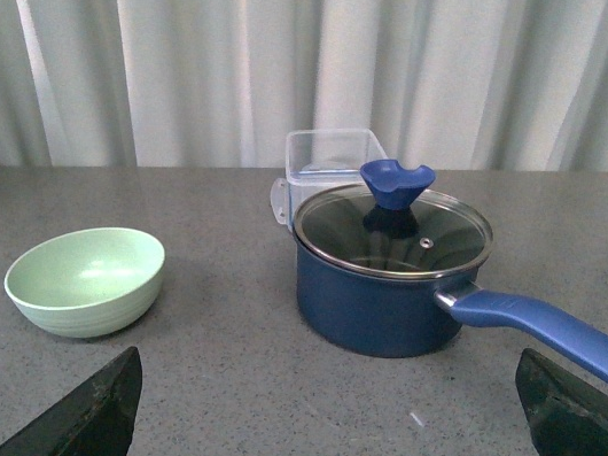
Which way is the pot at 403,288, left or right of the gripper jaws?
Right.
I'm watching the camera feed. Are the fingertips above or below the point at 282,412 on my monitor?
Above.
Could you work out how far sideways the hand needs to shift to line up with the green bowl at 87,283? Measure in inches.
Left by 8.1 in.
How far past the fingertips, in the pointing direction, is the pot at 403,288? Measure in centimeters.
20.7 cm.
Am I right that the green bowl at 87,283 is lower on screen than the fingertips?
No.
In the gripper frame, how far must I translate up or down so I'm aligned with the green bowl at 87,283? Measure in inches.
Down by 7.2 in.
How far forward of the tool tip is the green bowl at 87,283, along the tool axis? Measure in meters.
0.309 m.
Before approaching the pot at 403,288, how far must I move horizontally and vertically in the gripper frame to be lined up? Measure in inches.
Right by 3.2 in; down by 4.8 in.
